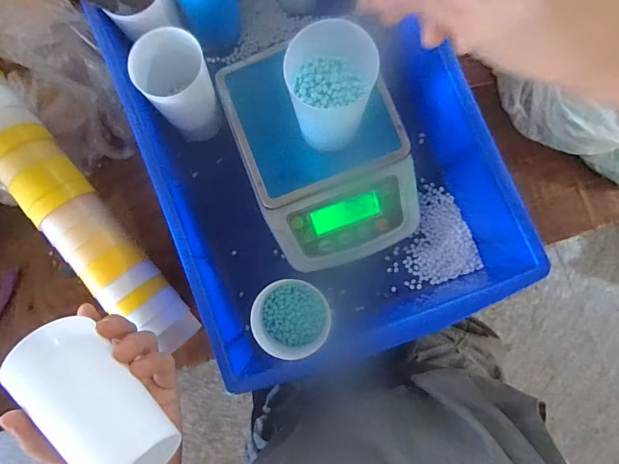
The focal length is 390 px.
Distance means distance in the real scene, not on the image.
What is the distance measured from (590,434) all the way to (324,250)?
1.363 metres

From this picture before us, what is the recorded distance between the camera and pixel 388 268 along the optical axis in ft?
1.369

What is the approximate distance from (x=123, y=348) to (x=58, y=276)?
249 millimetres

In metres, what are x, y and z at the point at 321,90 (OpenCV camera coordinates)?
(0.008, -0.106, 0.307)

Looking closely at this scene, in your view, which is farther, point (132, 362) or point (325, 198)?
point (325, 198)

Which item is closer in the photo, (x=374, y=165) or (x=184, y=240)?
(x=184, y=240)

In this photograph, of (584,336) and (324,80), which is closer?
(324,80)

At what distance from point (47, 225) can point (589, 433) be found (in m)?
1.571

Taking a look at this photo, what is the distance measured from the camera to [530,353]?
1297 mm

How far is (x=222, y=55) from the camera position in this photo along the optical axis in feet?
1.437

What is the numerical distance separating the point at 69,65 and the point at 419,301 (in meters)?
0.419

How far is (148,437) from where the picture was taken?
208mm

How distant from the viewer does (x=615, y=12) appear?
0.553 ft

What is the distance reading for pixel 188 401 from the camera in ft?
4.316

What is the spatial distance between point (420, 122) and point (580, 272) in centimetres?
116.0

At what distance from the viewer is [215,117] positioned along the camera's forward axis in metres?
0.417

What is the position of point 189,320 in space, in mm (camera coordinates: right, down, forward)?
(-116, 85, 367)

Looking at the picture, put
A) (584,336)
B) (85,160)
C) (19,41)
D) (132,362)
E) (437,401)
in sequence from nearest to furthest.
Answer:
(132,362)
(437,401)
(19,41)
(85,160)
(584,336)

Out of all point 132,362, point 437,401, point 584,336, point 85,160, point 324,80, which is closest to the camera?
point 132,362

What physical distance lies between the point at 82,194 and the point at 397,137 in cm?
30.0

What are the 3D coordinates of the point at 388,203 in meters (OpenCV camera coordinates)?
(0.076, -0.027, 0.390)

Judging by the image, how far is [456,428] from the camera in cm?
23.9

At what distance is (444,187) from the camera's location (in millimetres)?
425
